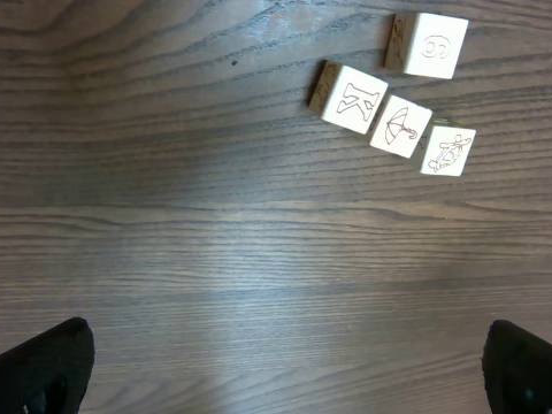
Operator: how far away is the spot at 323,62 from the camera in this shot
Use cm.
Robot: That's 21.8 centimetres.
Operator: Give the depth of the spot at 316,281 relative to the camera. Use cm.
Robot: 28.9 centimetres or so.
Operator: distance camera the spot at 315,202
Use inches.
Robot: Roughly 10.2 inches from the viewpoint.
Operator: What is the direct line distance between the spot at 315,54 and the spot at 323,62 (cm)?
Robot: It comes to 0.7 centimetres.
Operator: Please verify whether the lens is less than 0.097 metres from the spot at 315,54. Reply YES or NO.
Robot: NO
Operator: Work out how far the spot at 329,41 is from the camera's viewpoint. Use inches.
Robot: The camera is 8.4 inches from the spot at 329,41.
